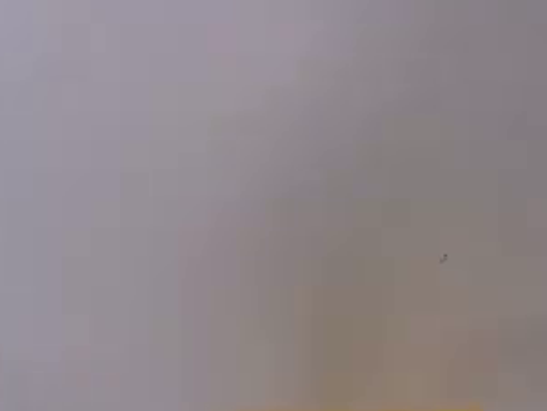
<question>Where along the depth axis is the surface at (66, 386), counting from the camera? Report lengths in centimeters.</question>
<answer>Roughly 14 centimeters</answer>
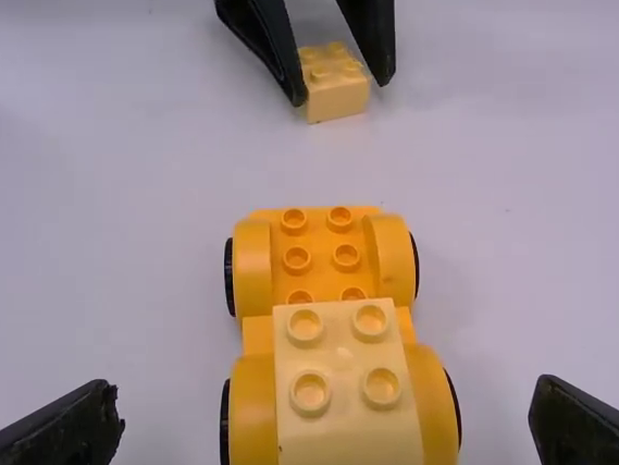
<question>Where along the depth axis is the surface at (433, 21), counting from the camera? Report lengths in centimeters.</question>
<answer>Roughly 28 centimeters</answer>
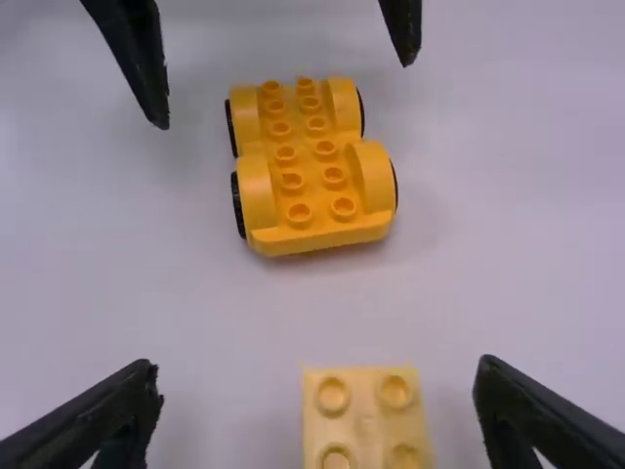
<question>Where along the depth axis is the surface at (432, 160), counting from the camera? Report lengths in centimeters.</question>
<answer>Roughly 19 centimeters</answer>
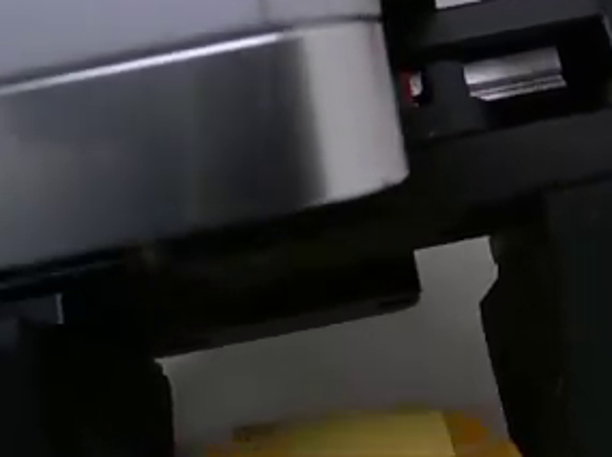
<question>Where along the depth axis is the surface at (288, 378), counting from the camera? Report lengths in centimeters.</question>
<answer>Roughly 18 centimeters</answer>
